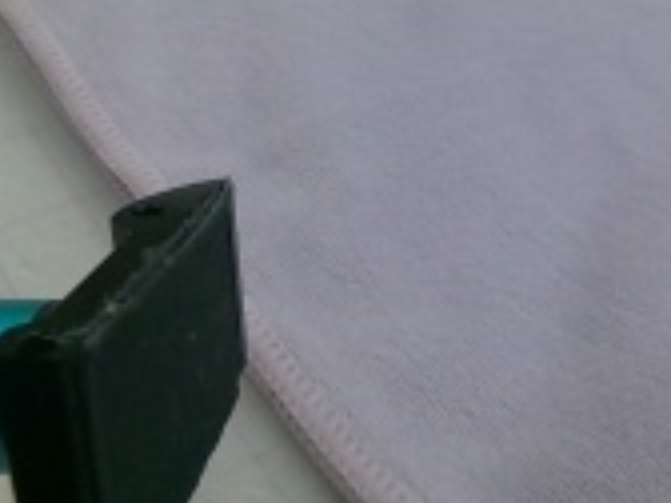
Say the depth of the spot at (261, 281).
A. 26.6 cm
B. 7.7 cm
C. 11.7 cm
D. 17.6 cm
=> D
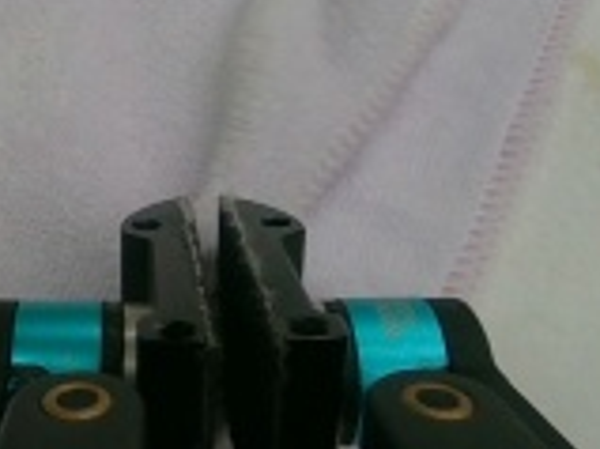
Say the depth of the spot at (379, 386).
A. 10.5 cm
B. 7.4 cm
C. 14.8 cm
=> B
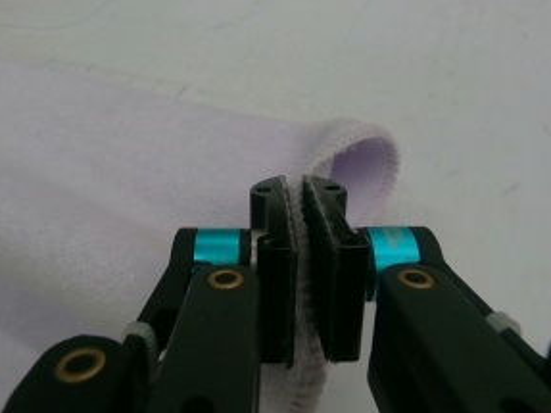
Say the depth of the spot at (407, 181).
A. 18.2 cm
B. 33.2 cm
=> A
